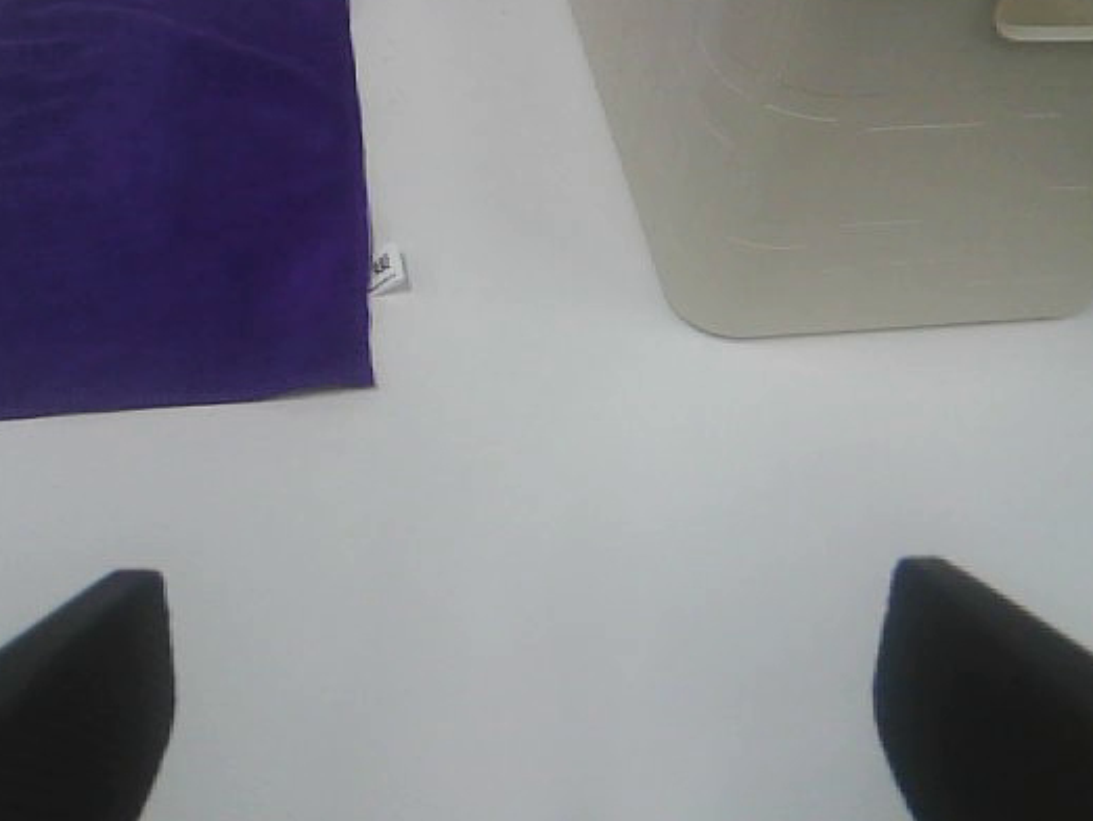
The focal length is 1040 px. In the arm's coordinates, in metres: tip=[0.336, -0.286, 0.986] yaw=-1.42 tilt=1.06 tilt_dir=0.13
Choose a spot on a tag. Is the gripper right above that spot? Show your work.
Tag: pixel (388, 269)
Spot straight below the gripper: below the picture
Gap right in the picture: about -0.043 m
Gap up in the picture: about 0.288 m
Picture right, in the arm's axes = (cos(yaw), sin(yaw)) = (cos(-1.42), sin(-1.42)) = (0.150, -0.989)
Picture up, in the arm's axes = (-sin(yaw), cos(yaw)) = (0.989, 0.150)
Move = gap right * picture right + gap up * picture up = -0.043 * (0.150, -0.989) + 0.288 * (0.989, 0.150) = (0.278, 0.086) m
Target = tip + move = (0.336, -0.286) + (0.278, 0.086) = (0.614, -0.200) m
Distance to move = sqrt(0.278^2 + 0.086^2) = 0.291 m
Lined up (within 0.02 m)? 0.291 >= 0.02, so no
